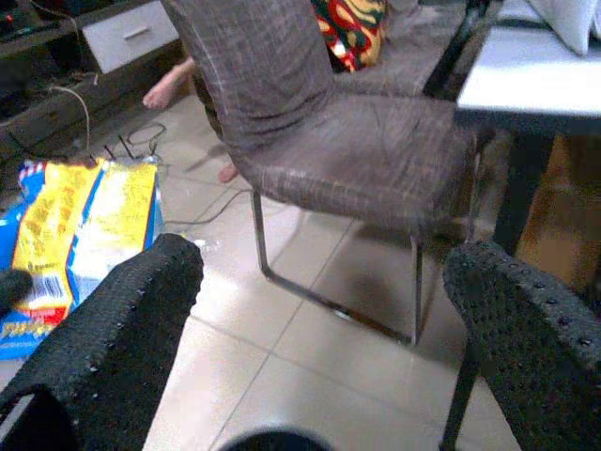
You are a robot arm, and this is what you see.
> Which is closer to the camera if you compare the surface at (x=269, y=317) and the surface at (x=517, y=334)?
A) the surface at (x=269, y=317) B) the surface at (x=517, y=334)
B
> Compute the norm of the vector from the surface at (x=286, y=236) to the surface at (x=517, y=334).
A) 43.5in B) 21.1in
A
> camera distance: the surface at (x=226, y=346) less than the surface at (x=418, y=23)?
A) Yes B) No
A
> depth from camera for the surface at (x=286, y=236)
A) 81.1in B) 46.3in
B
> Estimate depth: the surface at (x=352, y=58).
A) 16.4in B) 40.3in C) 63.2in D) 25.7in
B
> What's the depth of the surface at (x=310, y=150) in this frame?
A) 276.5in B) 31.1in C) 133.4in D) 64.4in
B
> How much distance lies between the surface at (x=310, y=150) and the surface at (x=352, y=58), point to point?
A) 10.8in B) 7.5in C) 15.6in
C
